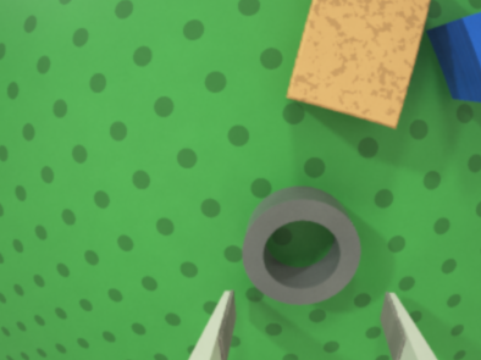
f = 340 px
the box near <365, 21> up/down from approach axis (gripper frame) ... Up 124 mm
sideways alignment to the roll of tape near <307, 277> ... Left 2 mm
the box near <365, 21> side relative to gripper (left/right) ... Right
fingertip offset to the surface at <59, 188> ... Left 127 mm, up 58 mm, forward 7 mm
